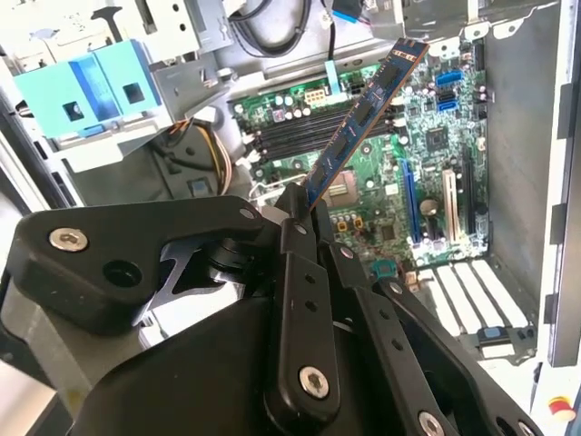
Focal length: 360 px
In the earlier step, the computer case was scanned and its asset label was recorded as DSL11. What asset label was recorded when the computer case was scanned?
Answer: The recorded asset label was DSL11.
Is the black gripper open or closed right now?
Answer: Closed, gripping a memory stick
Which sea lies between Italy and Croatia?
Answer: The Adriatic Sea
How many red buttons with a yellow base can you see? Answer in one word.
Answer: One
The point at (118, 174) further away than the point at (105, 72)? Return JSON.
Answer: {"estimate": true}
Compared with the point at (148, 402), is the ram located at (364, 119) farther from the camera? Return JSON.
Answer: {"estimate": true}
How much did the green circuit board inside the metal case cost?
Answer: I can't tell the circuit board's price from the photo.
